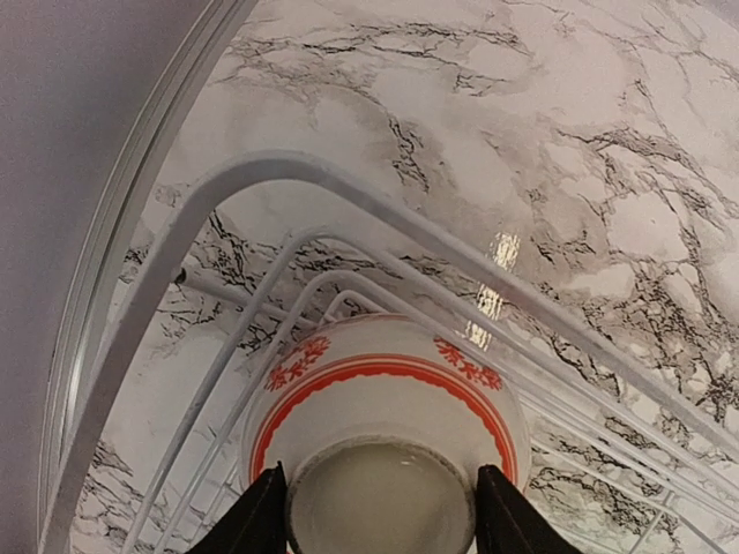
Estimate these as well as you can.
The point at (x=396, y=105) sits 7 inches from the camera.
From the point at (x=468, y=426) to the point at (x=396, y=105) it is 6 inches.
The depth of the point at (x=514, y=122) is 7 inches.
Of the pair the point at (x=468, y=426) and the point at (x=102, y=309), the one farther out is the point at (x=102, y=309).
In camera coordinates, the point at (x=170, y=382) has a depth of 7 inches.
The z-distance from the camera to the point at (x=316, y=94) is 7 inches.
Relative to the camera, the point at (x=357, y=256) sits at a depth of 7 inches.
